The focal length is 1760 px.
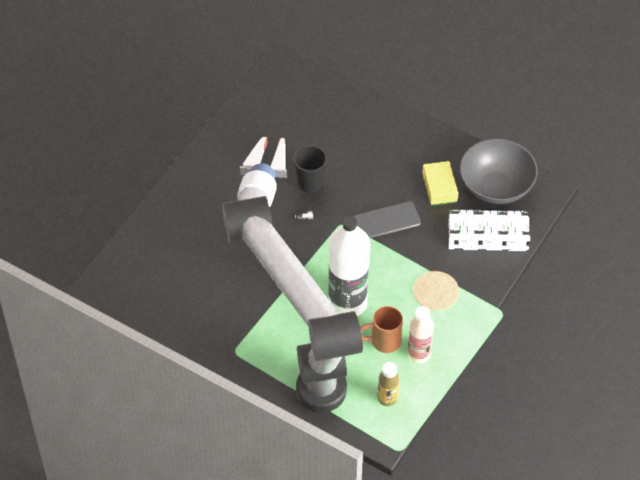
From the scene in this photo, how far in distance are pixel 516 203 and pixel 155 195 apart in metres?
0.857

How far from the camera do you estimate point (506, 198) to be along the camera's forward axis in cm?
417.6

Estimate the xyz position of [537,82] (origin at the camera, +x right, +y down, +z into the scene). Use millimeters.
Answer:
(644, -466, 5215)

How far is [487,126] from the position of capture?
511.7cm

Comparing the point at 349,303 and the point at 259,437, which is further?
the point at 349,303

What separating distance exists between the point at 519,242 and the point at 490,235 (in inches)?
2.71

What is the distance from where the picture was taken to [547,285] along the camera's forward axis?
188.80 inches

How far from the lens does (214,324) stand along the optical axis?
3.976m

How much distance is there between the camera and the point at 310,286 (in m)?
3.524

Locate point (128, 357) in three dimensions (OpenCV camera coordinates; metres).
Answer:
(-0.395, 0.242, 3.633)

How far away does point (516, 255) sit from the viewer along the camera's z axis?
13.414 ft

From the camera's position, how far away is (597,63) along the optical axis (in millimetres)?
5259

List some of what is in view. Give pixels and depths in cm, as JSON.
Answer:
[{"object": "box", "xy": [488, 230], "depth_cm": 408.0}, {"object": "coaster", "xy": [435, 290], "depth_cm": 402.6}]

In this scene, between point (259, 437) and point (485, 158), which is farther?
point (485, 158)

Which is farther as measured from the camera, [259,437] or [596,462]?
[596,462]

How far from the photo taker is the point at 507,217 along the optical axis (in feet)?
13.457

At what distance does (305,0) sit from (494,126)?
0.741 metres

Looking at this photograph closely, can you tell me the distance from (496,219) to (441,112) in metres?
1.099
